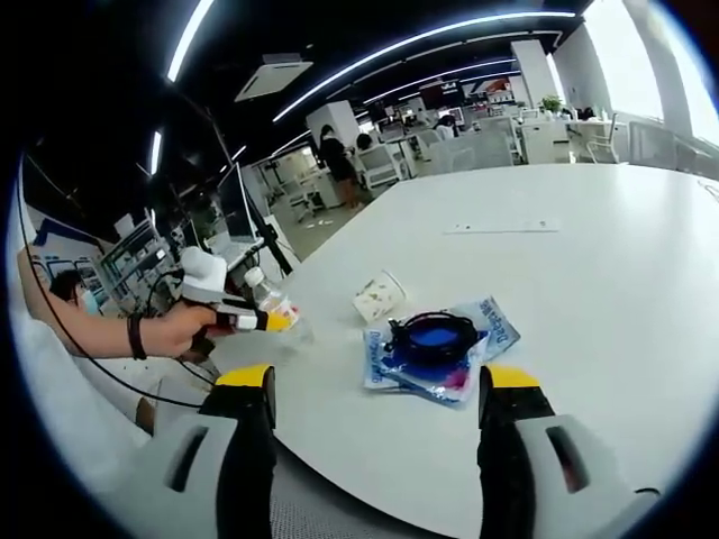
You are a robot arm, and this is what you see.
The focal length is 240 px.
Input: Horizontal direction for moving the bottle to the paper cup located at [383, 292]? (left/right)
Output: Right.
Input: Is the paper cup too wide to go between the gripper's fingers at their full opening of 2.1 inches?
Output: Yes.
